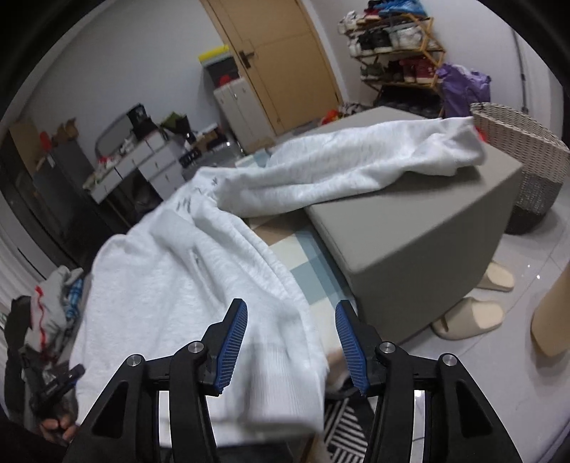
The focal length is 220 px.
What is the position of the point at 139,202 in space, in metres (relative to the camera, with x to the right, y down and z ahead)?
(-1.287, -0.370, 1.488)

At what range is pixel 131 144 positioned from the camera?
3.886 feet

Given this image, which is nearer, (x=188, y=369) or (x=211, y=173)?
(x=188, y=369)

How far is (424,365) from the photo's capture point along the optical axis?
0.06 m

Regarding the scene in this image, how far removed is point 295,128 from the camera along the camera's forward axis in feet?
5.88

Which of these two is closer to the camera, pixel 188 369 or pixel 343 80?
pixel 188 369

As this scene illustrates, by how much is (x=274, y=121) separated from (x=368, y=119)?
1.58m

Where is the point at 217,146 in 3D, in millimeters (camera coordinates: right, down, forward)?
(-486, -644, 1249)

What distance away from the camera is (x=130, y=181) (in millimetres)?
1527

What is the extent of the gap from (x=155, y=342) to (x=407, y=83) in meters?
1.26

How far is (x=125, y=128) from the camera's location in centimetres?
124.7

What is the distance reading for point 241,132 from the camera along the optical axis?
136.2 centimetres

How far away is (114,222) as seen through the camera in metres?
1.46

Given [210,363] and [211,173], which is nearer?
[210,363]

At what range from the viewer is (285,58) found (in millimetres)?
1338

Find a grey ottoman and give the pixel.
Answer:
[427, 232]

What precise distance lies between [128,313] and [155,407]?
349mm

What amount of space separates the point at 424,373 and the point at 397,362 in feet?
0.04
